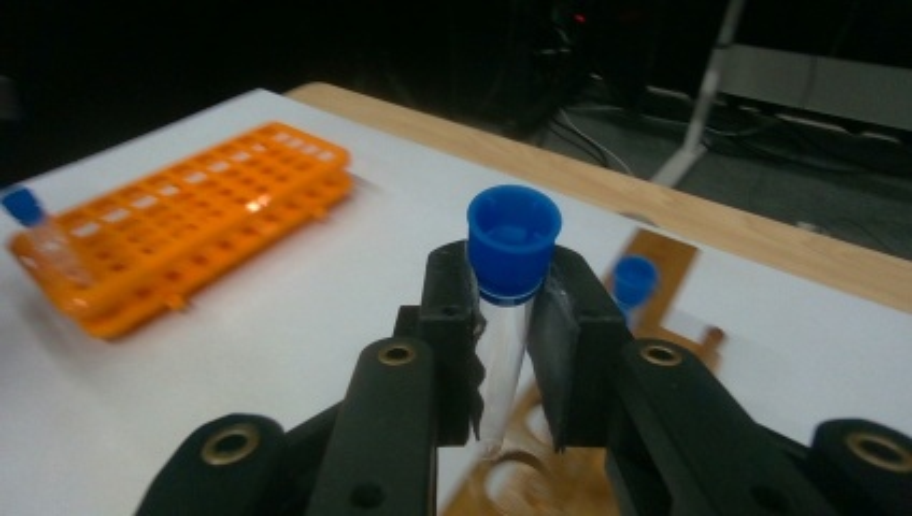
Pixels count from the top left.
- What's the blue cap at (x=515, y=216)'s width?
- 13 millimetres
- Quick question, how long is the blue cap at (x=515, y=216)?
[a] 59 millimetres [b] 19 millimetres [c] 33 millimetres
- [b]
- Depth-wise, which is further back, the orange rack or the blue cap at (x=515, y=216)?
[a] the orange rack [b] the blue cap
- [a]
